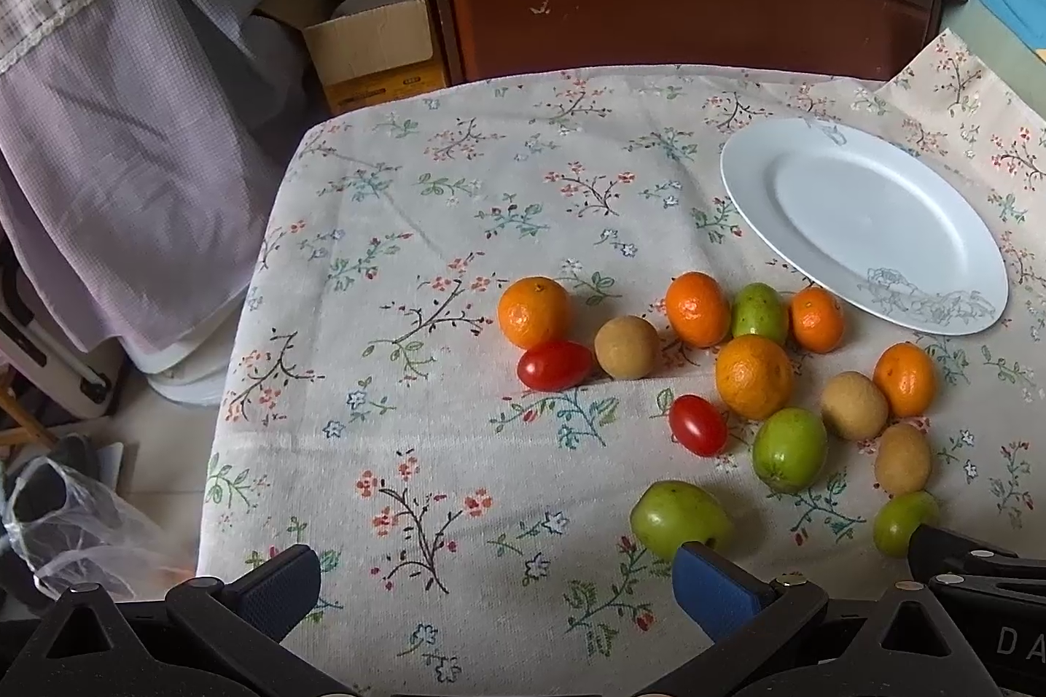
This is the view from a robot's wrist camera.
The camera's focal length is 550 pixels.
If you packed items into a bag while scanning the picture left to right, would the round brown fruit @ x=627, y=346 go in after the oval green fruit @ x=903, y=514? no
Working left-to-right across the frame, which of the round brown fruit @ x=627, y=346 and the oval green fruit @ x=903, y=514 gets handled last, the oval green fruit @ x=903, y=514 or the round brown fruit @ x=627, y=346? the oval green fruit
